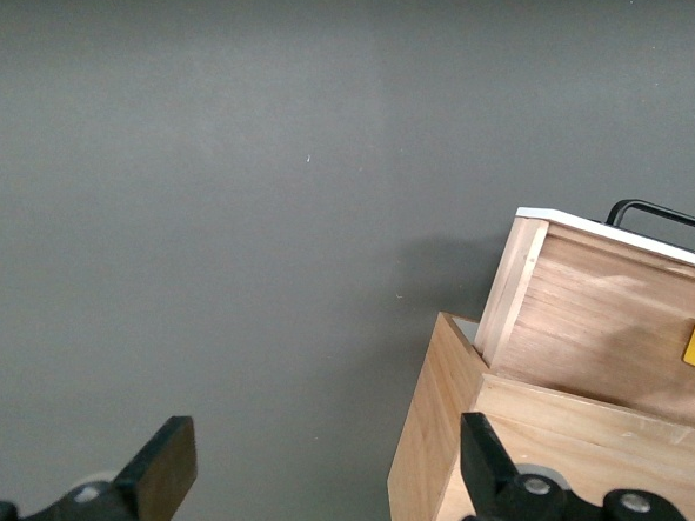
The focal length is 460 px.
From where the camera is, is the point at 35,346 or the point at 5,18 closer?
the point at 5,18

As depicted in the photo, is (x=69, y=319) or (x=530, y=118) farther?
(x=69, y=319)

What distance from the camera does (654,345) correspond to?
46.3 cm

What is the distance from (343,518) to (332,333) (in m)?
0.280

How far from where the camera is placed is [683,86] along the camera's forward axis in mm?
537

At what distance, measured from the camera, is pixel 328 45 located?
534 millimetres

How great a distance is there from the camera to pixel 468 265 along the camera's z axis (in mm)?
577

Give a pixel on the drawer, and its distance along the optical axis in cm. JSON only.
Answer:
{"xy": [614, 326], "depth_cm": 46.1}

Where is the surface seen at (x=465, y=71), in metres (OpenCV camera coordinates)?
(0.139, -0.223, 0.537)

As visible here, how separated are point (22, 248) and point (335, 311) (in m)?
0.401

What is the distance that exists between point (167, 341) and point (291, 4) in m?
0.441

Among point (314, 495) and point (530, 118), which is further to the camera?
point (314, 495)

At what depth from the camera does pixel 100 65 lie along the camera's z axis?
54.1 centimetres

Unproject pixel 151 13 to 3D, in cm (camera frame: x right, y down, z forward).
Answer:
(-22.5, -28.3, 53.1)

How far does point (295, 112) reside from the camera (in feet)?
1.795

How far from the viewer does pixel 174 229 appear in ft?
1.881

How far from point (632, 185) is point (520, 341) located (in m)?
0.266

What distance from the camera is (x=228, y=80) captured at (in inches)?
21.35
